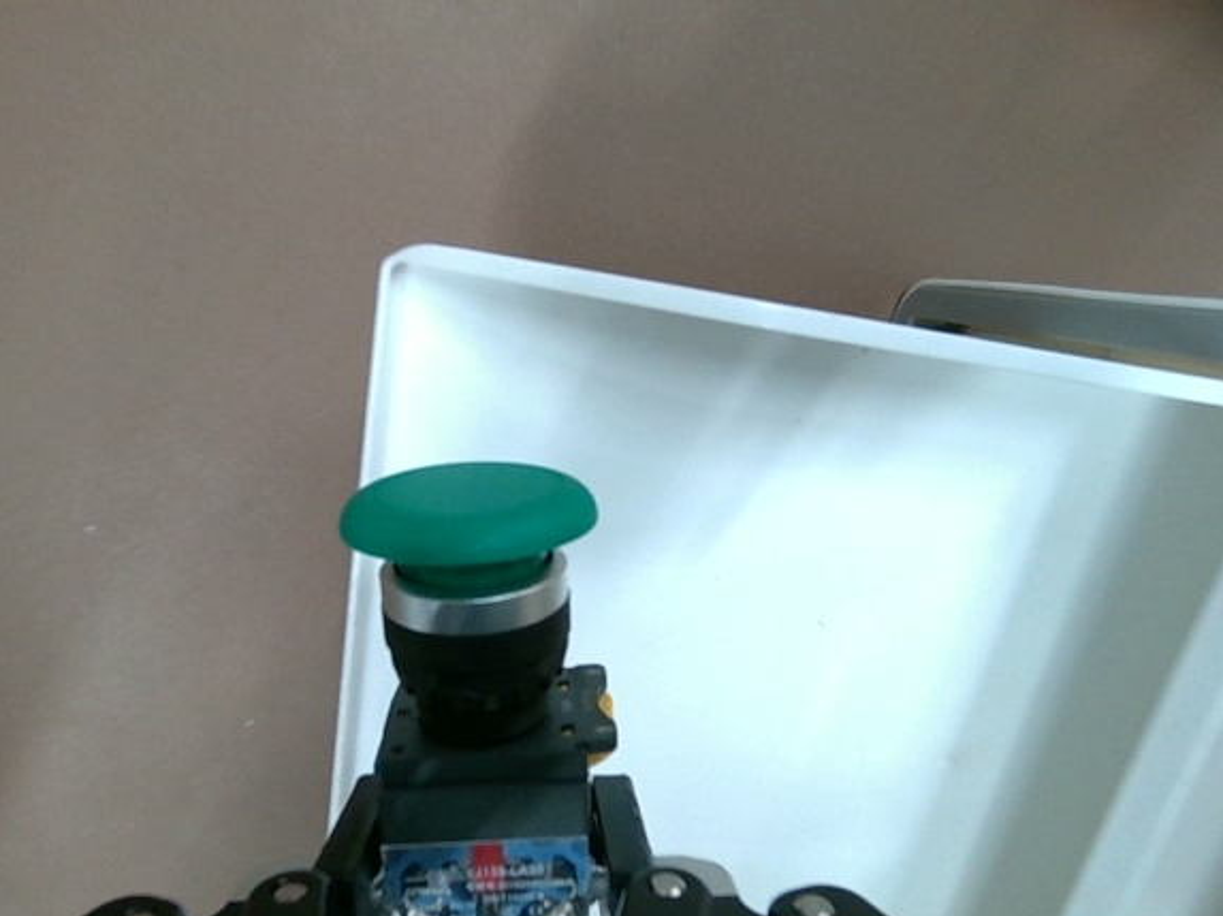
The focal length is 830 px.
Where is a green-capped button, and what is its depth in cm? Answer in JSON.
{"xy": [470, 528], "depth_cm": 12.4}
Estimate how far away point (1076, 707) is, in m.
0.228
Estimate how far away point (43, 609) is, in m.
0.302
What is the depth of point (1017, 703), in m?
0.245
